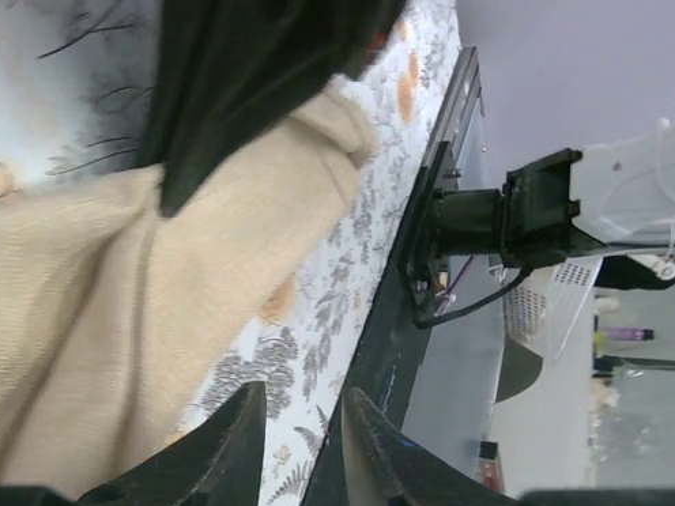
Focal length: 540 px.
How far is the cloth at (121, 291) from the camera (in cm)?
16.4
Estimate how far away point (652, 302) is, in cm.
271.6
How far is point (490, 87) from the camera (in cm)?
69.0
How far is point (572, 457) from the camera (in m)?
2.332
